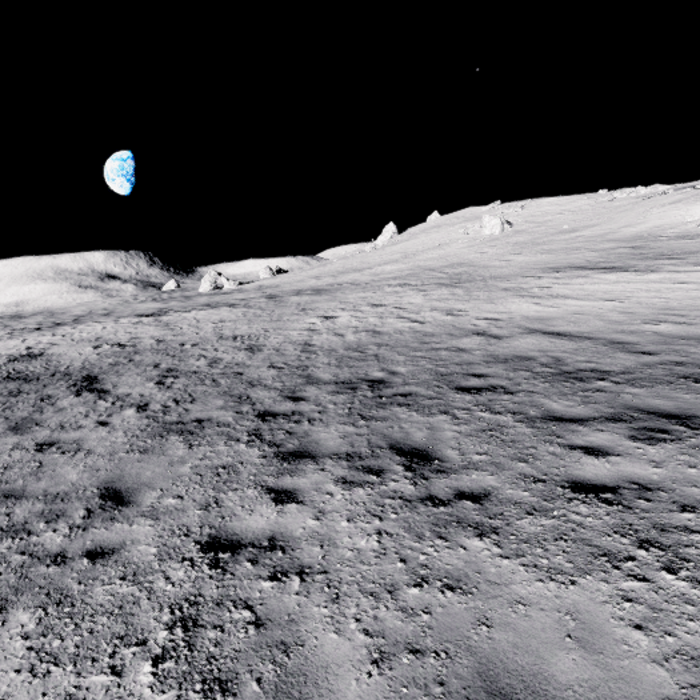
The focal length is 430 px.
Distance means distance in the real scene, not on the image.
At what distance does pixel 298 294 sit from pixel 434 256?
17.3 m

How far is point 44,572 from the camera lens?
4427 mm

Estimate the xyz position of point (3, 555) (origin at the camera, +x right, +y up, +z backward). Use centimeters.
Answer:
(-380, -226, -482)

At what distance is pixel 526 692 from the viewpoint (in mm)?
2628

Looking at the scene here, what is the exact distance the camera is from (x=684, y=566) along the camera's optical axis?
346 centimetres

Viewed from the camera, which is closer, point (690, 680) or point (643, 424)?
point (690, 680)

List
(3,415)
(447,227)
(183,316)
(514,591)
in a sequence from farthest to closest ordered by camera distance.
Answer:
(447,227)
(183,316)
(3,415)
(514,591)

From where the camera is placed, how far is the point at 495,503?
4.68m

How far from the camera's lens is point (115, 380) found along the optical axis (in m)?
13.4

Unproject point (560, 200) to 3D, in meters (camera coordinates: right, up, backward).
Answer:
(27.19, 19.21, -54.03)

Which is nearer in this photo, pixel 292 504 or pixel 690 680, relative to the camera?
pixel 690 680

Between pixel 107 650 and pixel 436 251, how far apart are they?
1910 inches

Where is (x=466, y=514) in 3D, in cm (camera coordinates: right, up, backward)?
(126, -177, -455)

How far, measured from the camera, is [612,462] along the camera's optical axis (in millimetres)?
5253

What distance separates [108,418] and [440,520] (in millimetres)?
8057

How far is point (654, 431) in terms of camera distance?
5954 millimetres

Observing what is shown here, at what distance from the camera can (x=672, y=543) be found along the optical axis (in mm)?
3737

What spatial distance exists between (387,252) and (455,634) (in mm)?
57114

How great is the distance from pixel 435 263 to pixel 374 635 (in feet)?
130

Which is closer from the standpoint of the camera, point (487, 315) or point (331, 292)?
point (487, 315)

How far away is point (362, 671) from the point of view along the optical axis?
9.56 ft

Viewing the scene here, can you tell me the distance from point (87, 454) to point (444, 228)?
58.8m

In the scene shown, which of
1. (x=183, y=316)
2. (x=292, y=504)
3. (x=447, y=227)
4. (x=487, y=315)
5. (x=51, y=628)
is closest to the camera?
(x=51, y=628)
